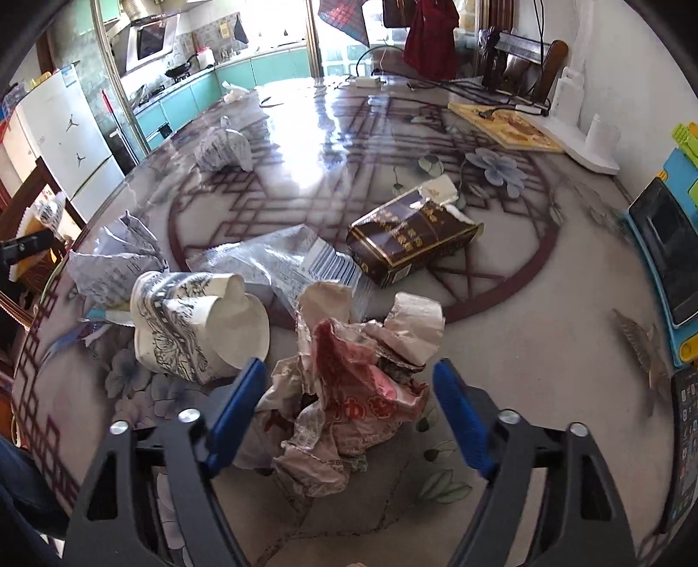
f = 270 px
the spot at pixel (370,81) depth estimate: 40.2 cm
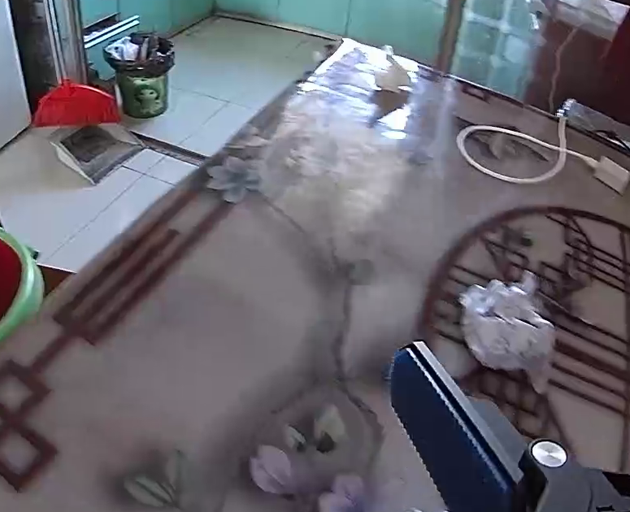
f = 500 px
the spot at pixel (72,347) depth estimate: 30.6 cm
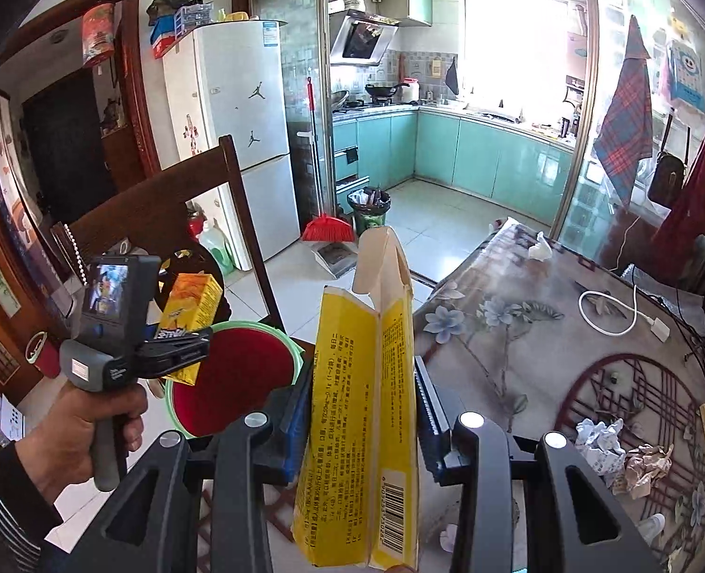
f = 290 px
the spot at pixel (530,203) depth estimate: 214.6 cm
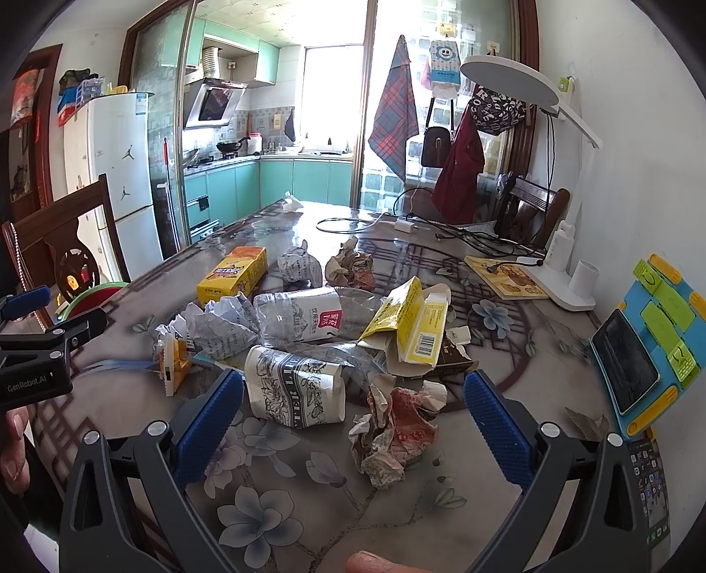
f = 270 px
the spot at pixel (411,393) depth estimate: 18.2 cm
